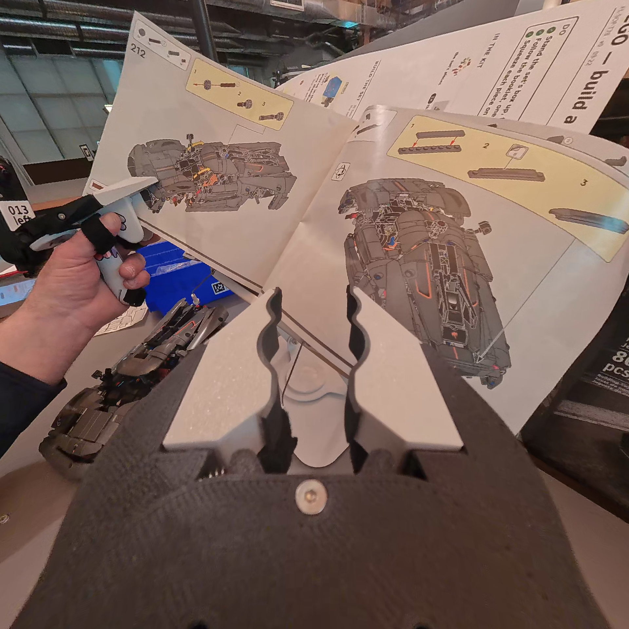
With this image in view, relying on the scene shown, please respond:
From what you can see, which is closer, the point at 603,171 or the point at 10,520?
the point at 603,171

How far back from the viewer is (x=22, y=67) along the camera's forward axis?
16.374 feet

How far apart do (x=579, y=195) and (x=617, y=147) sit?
0.034m

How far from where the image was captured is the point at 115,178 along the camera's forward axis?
300 millimetres

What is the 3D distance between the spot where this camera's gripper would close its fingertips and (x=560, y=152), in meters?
0.172

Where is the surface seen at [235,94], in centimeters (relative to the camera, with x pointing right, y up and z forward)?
(-8.4, 23.5, 28.2)

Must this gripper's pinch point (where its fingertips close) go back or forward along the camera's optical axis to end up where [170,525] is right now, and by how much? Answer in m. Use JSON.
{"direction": "back", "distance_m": 0.107}

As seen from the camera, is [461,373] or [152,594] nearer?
[152,594]

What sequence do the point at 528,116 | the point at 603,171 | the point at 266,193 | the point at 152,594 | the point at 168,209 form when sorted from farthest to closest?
the point at 168,209 → the point at 266,193 → the point at 528,116 → the point at 603,171 → the point at 152,594

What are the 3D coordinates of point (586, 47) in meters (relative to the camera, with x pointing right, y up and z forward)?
(0.174, 0.171, 0.169)

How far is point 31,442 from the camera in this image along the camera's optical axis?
35.7cm

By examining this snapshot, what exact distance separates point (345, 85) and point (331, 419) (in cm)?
40.0

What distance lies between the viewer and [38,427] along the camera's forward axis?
1.233ft

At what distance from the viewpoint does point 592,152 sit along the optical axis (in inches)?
6.21

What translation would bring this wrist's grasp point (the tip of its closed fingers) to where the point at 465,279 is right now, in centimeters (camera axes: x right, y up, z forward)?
(9.6, 0.8, 1.7)

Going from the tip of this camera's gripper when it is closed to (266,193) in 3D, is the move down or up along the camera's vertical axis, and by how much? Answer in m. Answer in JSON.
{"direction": "up", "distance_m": 0.108}

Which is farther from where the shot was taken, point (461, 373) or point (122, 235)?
point (122, 235)

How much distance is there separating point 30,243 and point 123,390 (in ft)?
0.659

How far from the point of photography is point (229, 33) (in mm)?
4839

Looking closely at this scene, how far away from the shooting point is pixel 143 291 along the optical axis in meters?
0.348

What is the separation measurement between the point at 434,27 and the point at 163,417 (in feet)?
1.230

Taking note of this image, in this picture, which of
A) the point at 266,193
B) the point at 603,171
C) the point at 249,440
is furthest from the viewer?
the point at 266,193

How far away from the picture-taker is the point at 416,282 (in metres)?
0.176

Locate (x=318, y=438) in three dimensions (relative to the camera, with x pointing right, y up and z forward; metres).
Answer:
(0.005, -0.153, 0.326)

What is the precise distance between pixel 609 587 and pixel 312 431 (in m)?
0.277

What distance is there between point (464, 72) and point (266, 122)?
183 millimetres

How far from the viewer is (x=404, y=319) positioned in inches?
6.91
